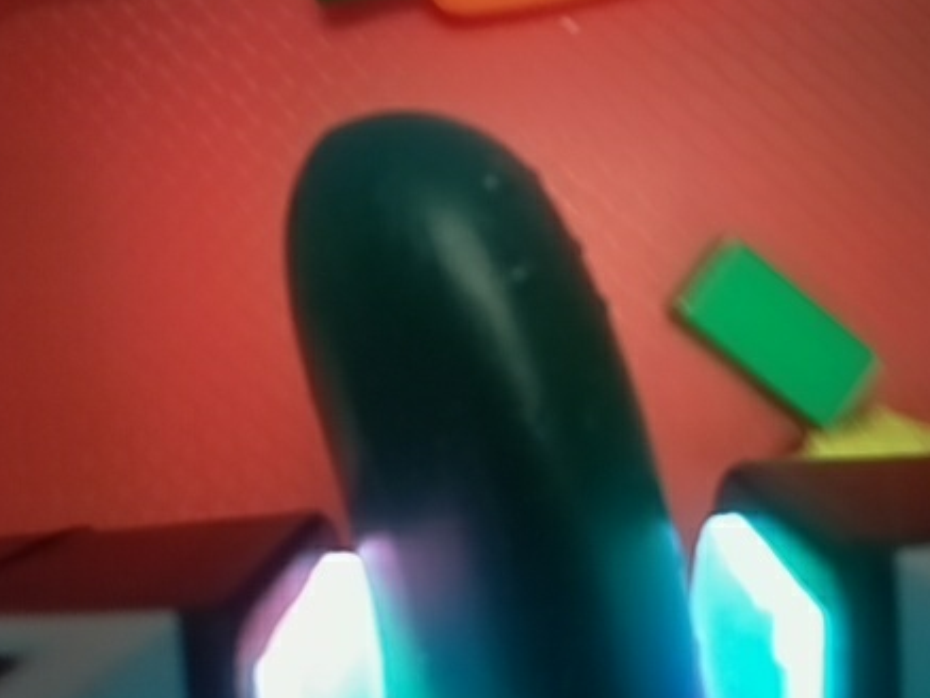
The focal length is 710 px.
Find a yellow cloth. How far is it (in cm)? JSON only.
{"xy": [875, 433], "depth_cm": 20.8}
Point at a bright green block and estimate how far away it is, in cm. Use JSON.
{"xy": [756, 318], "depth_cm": 20.8}
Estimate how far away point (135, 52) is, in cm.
20.0
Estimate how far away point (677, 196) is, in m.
0.216
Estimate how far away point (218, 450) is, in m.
0.206
